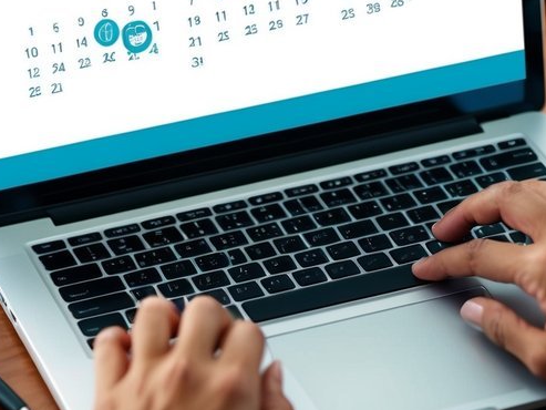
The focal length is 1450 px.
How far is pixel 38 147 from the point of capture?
1042 mm

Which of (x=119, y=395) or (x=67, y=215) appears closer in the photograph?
(x=119, y=395)

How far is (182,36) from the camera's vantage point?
105 centimetres

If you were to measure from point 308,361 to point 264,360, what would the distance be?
0.03 metres

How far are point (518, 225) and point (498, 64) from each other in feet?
0.63

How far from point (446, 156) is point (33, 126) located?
12.5 inches

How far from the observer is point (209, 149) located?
108 centimetres

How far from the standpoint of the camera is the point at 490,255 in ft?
3.18

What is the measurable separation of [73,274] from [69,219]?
63 millimetres

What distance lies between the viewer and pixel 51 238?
105cm

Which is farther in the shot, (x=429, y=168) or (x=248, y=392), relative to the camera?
(x=429, y=168)

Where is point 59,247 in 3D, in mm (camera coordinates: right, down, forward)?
(-151, 30, 1039)

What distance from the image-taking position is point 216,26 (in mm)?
1061

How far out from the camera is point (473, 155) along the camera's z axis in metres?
1.13

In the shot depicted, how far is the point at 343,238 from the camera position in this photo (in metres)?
1.05

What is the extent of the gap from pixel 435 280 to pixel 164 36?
262 mm

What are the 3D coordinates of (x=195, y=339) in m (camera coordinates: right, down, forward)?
(-0.05, 0.08, 0.87)

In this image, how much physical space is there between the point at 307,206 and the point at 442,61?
161 mm

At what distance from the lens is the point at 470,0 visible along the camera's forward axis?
1.11m

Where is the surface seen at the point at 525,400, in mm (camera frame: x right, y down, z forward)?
(160, 123, 916)
